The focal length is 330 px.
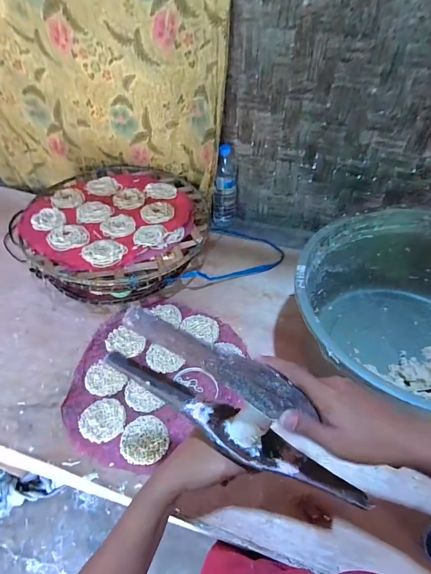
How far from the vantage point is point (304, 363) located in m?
0.644

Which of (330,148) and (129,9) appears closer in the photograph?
(129,9)

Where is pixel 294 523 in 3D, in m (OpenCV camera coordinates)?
(0.113, 0.341, 0.414)

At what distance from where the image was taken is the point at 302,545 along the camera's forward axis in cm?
39.3

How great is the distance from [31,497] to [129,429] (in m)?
1.126

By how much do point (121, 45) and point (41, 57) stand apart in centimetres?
20.9

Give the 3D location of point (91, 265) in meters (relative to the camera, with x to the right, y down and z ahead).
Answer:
(-0.244, -0.031, 0.663)

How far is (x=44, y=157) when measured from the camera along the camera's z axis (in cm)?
102.9

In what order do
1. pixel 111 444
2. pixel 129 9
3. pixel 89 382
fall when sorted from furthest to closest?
pixel 129 9
pixel 89 382
pixel 111 444

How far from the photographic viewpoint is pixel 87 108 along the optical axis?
2.907ft

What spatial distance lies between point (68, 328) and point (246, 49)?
70.1cm

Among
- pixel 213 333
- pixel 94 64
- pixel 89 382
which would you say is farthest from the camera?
pixel 94 64

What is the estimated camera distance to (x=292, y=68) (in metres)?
0.807

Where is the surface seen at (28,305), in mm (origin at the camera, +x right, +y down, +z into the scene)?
(-421, 53, 738)

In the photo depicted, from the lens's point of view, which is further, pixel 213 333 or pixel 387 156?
pixel 387 156

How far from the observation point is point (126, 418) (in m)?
0.533

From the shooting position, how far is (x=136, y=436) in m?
0.506

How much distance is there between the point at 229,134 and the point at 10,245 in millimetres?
643

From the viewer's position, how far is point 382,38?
0.728 m

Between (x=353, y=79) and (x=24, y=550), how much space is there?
5.934 ft

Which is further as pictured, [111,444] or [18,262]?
[18,262]

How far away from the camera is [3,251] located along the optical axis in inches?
34.42

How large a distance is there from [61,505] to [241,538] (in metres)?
1.178
